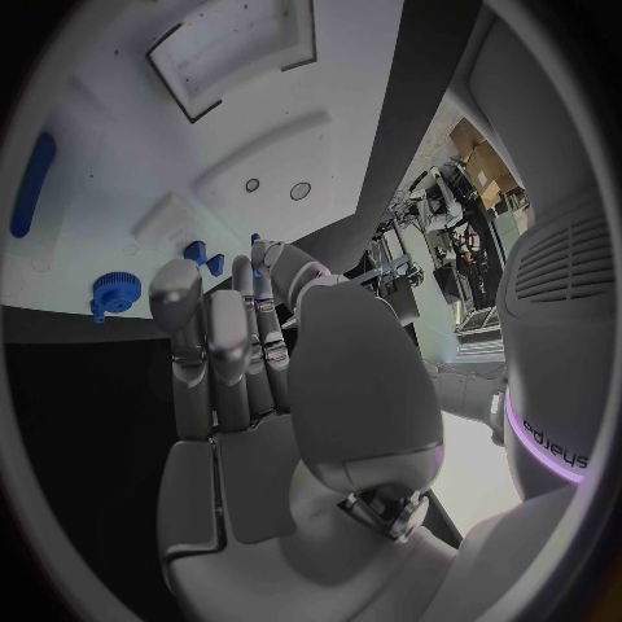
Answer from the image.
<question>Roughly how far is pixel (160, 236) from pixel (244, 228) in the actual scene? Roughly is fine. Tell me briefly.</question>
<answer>Taking depth into account, pixel (160, 236) and pixel (244, 228) are 9 cm apart.</answer>
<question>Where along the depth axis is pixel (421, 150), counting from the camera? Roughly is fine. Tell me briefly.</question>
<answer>The distance from the camera to pixel (421, 150) is 130 cm.</answer>
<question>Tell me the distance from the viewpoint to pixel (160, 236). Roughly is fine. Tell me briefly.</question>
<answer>Pixel (160, 236) appears at a camera distance of 12 cm.</answer>
